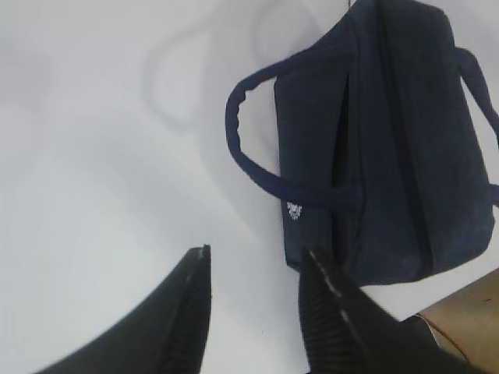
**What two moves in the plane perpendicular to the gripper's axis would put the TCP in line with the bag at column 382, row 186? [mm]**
91 mm to the right and 33 mm down

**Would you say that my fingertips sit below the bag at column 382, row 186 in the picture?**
yes

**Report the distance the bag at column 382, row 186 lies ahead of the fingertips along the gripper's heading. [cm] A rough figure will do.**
15 cm

